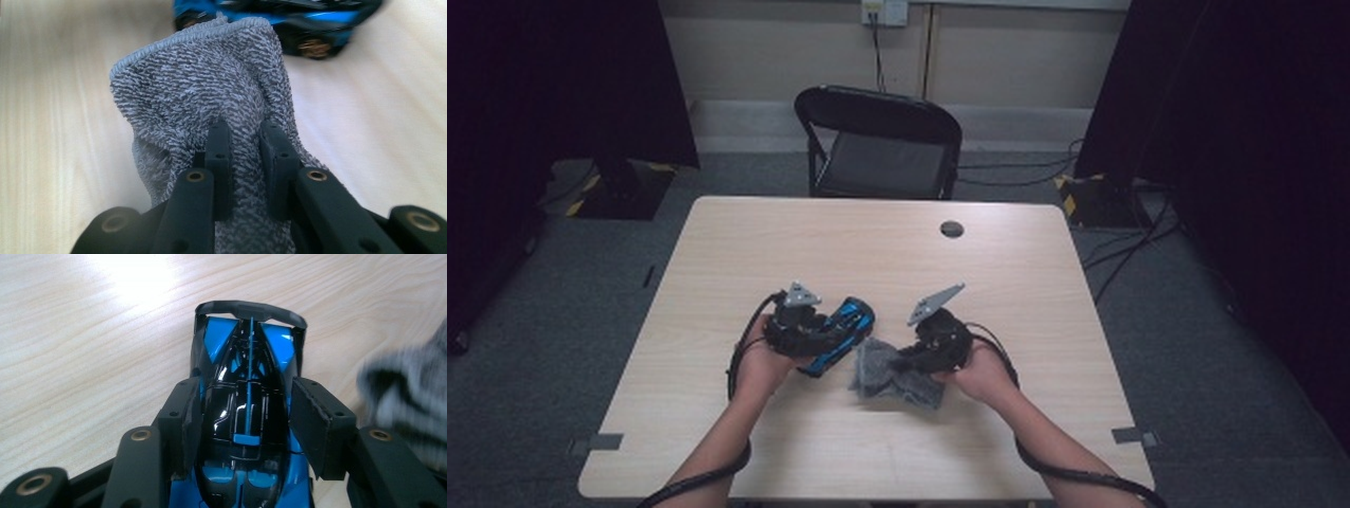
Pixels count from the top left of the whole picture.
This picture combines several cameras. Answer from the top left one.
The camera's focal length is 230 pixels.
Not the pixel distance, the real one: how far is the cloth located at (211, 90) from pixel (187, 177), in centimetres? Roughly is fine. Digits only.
4
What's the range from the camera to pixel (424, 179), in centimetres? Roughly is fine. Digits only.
12
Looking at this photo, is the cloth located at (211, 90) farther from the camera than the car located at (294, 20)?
no
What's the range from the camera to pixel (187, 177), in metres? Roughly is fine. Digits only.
0.06
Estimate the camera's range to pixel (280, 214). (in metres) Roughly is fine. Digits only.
0.07
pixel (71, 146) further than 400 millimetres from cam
no
